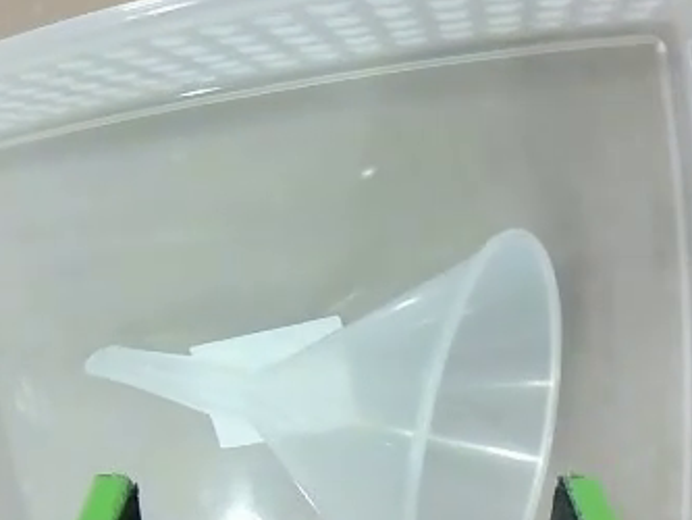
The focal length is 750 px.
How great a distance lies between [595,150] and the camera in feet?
0.668

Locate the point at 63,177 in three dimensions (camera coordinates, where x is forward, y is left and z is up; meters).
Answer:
(0.237, 0.093, 0.028)

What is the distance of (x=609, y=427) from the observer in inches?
8.46

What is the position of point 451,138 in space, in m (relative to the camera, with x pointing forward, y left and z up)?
(0.211, -0.030, 0.034)

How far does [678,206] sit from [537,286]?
47mm

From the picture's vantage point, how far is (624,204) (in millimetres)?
205

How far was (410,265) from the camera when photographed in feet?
0.720

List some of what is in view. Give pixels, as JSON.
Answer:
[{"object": "clear funnel", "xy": [424, 406]}]

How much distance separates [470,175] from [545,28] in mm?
47

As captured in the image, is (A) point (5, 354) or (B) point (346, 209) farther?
(A) point (5, 354)

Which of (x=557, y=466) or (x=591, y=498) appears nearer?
(x=591, y=498)

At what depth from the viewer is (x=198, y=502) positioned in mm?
247

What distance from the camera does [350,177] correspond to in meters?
0.219

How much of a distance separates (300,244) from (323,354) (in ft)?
0.112

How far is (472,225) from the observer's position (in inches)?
8.43

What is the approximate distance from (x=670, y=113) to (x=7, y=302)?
224 millimetres

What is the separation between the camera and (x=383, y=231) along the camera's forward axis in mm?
219

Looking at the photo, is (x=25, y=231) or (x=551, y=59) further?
(x=25, y=231)
